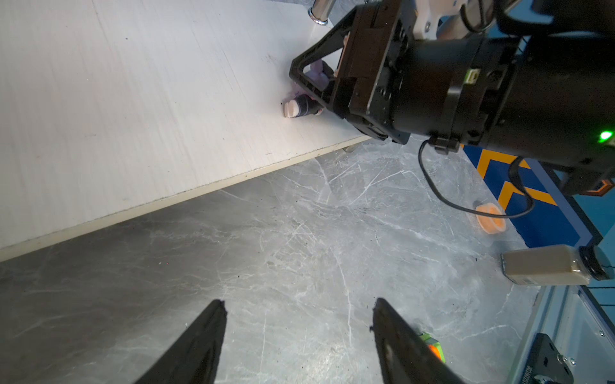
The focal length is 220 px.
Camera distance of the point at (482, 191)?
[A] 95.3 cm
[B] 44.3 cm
[B]
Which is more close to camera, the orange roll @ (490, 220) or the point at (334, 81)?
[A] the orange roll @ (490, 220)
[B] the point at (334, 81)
[B]
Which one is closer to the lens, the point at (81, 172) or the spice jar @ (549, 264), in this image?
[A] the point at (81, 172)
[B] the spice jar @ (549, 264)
[A]
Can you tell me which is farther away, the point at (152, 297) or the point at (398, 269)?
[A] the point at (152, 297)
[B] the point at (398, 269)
[B]
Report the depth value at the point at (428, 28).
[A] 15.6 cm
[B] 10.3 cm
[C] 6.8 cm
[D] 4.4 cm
[A]
